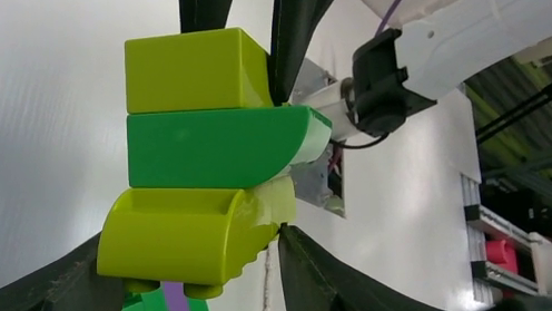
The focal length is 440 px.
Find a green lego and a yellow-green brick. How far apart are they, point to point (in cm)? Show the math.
Green lego: pixel (238, 147), depth ≈ 10.6 cm
Yellow-green brick: pixel (209, 69), depth ≈ 10.6 cm
Gap in the image plane ≈ 2.0 cm
Depth gap = 10.6 - 10.6 = 0.0 cm
Distance = sqrt(gap in the image plane^2 + depth gap^2) = sqrt(2.0^2 + 0.0^2) = 2.0 cm
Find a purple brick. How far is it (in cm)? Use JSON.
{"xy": [177, 303], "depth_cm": 34.6}
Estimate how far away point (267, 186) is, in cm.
12.4
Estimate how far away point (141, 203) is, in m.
0.107
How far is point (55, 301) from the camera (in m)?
0.085
